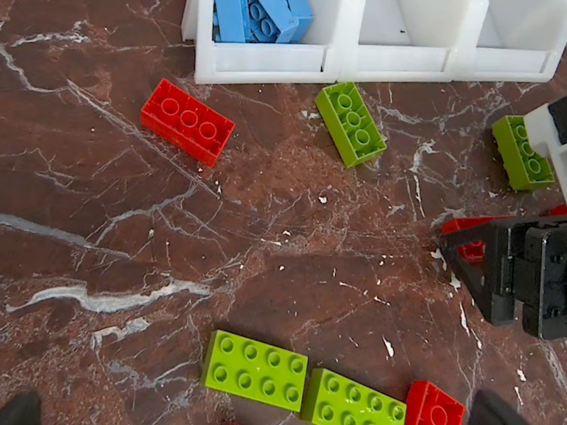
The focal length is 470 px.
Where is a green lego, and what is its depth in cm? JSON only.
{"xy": [341, 406], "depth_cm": 30.3}
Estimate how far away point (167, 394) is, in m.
0.294
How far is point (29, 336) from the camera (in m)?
0.285
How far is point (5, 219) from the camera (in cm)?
30.5
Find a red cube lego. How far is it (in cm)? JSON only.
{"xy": [180, 118], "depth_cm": 34.2}
